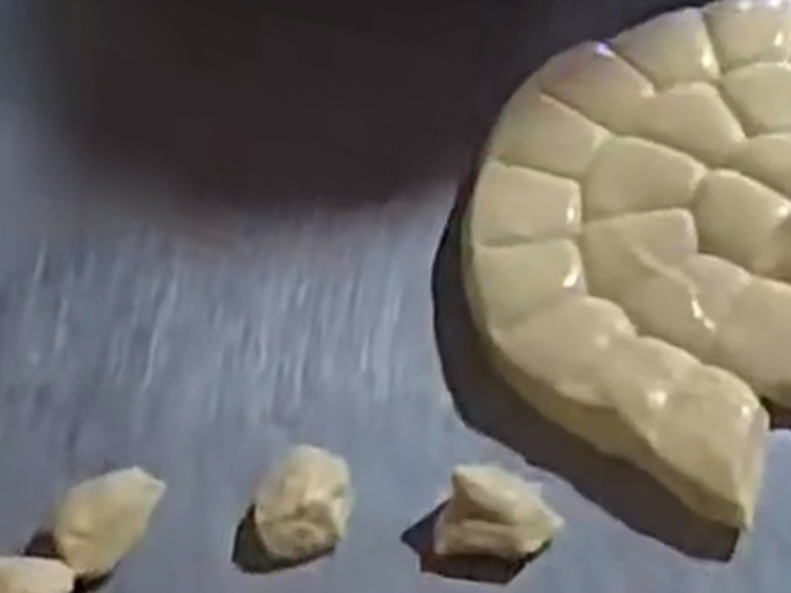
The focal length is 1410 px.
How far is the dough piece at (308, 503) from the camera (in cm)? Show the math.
Endpoints: (301, 444), (301, 562)
True size ≈ 5.1 cm
Apparent size = 562 - 444 = 118 px
Distance = focal length · true size / apparent size = 1410 · 5.1 / 118 = 60.9 cm
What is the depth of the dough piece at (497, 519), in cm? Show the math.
Endpoints: (435, 520), (563, 520)
True size ≈ 5.4 cm
Apparent size = 563 - 435 = 128 px
Distance = focal length · true size / apparent size = 1410 · 5.4 / 128 = 59.5 cm
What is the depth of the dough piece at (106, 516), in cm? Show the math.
Endpoints: (146, 471), (62, 559)
True size ≈ 5.1 cm
Apparent size = √((146 - 62)² + (559 - 471)²) = 122 px
Distance = focal length · true size / apparent size = 1410 · 5.1 / 122 = 58.9 cm
